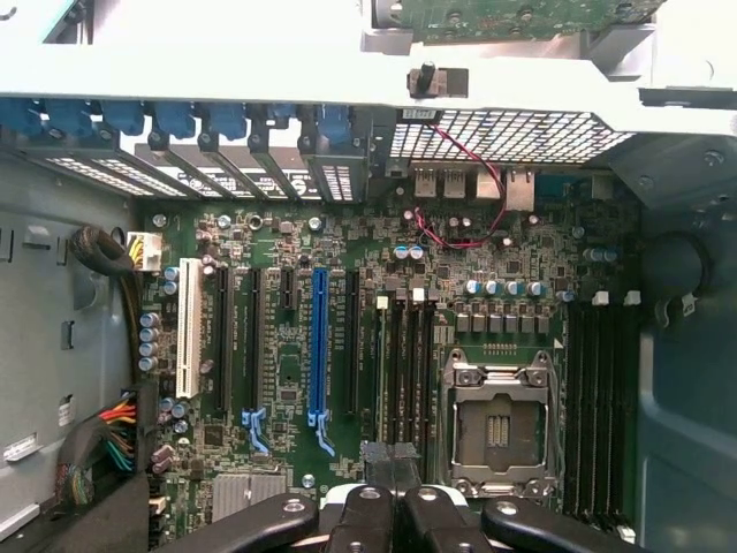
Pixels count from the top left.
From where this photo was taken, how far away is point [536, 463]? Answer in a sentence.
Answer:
In this image, the depth of point [536, 463] is roughly 29.2 centimetres.
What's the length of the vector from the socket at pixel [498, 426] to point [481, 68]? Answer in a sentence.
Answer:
The actual distance between the socket at pixel [498, 426] and point [481, 68] is close to 22.5 centimetres.
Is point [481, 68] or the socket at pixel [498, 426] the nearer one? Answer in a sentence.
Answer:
Looking at point [481, 68] and the socket at pixel [498, 426], what sits nearer the lens is point [481, 68].
